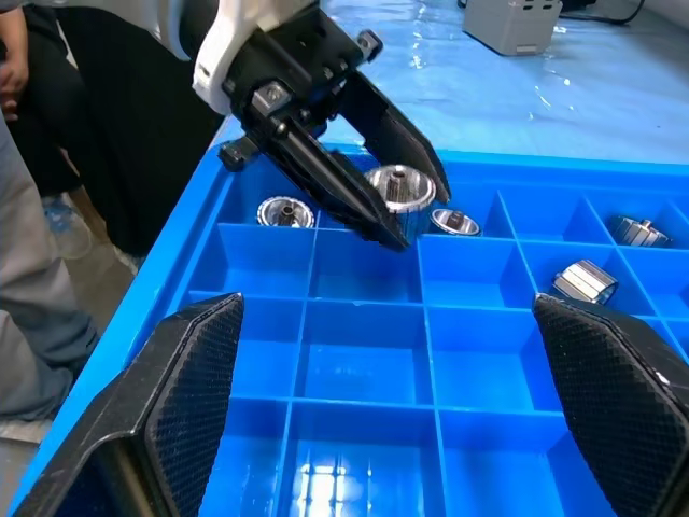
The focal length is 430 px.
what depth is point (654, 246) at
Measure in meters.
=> ~0.239 m
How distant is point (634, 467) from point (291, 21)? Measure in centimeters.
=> ~18.3 cm
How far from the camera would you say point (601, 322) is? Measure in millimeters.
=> ~77 mm
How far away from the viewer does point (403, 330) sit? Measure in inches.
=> ~7.9 in
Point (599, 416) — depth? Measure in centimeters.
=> ~7.7 cm
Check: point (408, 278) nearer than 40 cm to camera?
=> Yep
